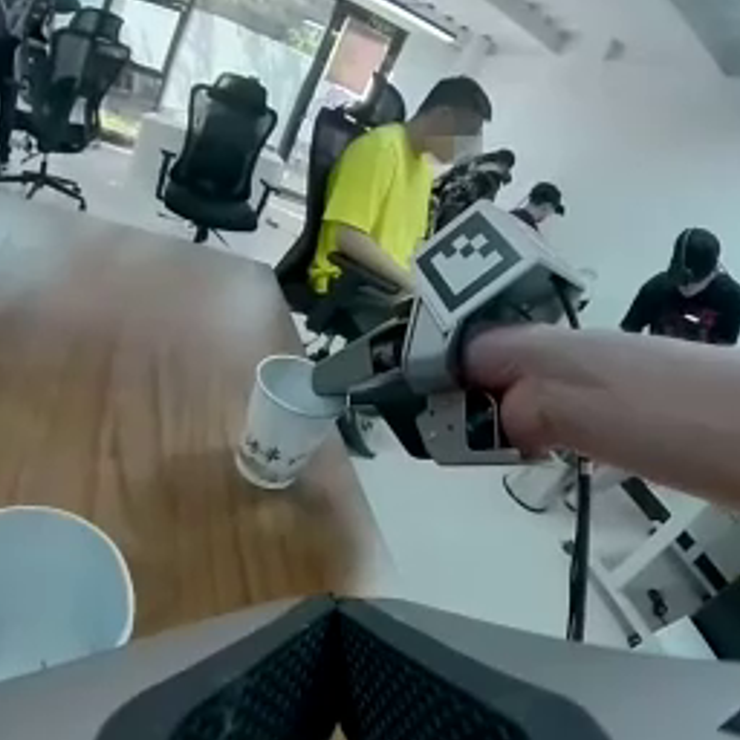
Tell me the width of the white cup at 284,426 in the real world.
6.4 cm
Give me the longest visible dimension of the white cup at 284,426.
10.4 cm
